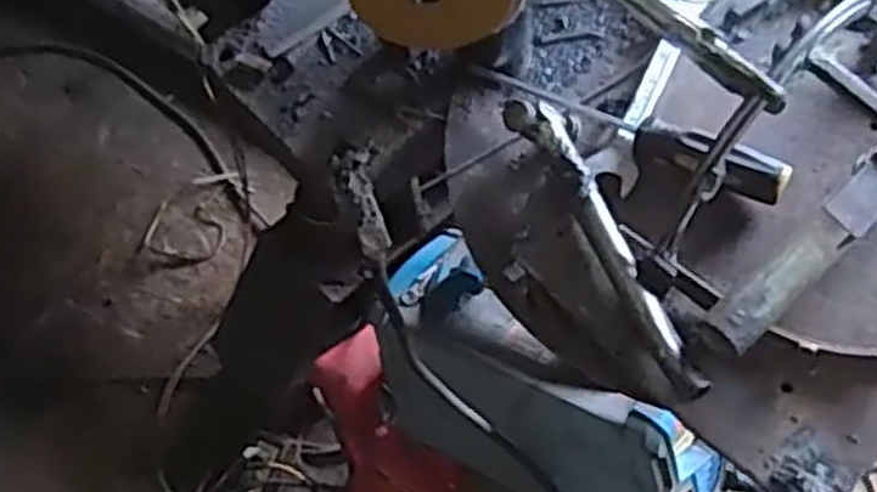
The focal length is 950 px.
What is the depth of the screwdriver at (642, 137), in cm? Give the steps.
Edges: (475, 78), (791, 178)
Actual size across the view ≈ 23.4 cm
Apparent size = √((791 − 475)² + (178 − 78)²) = 331 px
Distance = focal length × actual size / apparent size = 950 × 23.4 / 331 = 67.2 cm
